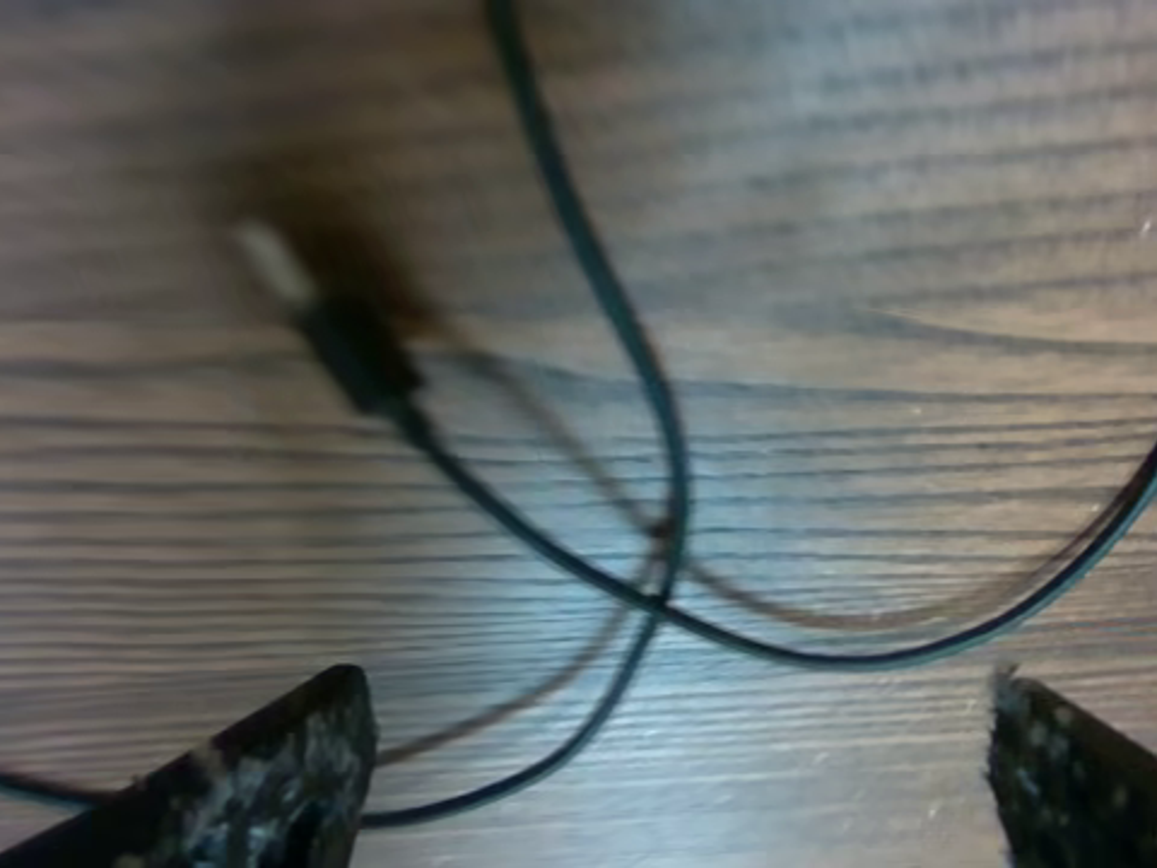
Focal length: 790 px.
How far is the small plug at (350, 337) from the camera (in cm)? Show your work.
Physical size: about 3.5 cm
Edges: (263, 222), (401, 405)
Apparent size = sqrt((401 - 263)^2 + (405 - 222)^2) = 229 px
Distance from the camera = focal length * physical size / apparent size = 790 * 3.5 / 229 = 12.1 cm
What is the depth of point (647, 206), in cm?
12.2
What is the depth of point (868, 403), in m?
0.141
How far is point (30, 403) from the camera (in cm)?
12.7
